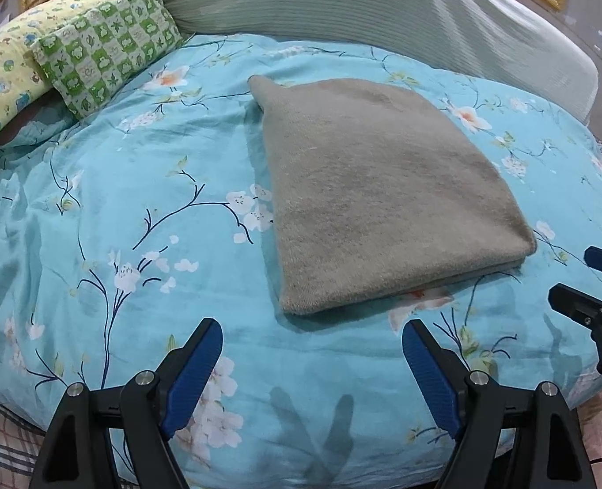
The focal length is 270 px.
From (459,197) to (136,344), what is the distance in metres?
0.271

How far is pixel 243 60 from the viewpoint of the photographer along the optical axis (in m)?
0.419

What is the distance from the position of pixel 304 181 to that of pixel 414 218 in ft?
0.273

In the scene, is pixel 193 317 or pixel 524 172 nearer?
pixel 193 317

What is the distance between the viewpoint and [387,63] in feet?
1.425

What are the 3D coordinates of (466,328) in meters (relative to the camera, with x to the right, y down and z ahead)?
(0.125, 0.064, 0.171)

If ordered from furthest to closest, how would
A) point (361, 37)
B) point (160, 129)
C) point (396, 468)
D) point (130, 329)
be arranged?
point (361, 37) → point (160, 129) → point (130, 329) → point (396, 468)

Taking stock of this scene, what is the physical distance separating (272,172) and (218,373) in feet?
0.488

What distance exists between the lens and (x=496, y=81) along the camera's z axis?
514 millimetres

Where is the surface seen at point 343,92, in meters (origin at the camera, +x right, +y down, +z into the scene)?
(0.049, -0.181, 0.285)

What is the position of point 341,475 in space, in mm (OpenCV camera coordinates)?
(23, 140, 120)

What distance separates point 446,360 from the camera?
8.4cm

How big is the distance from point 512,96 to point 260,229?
0.750 metres

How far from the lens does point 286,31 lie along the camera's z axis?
1.580 feet

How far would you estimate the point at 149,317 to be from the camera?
0.159 metres

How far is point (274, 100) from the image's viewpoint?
246 mm

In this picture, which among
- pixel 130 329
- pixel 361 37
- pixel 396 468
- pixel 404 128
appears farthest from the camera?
pixel 361 37

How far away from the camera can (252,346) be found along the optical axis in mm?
158

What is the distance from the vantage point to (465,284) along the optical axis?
19.0 cm

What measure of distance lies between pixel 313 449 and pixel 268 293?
0.107 meters

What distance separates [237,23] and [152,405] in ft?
2.254

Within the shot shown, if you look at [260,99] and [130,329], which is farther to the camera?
[260,99]

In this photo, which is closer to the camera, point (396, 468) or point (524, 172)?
point (396, 468)
